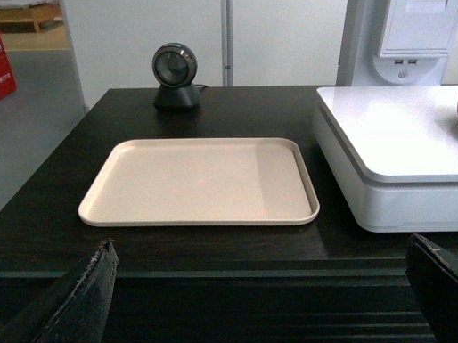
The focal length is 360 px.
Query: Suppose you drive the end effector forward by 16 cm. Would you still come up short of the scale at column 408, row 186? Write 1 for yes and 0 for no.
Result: 1
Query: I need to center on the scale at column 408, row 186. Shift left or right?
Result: Right
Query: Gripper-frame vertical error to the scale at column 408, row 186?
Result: 13.3 cm down
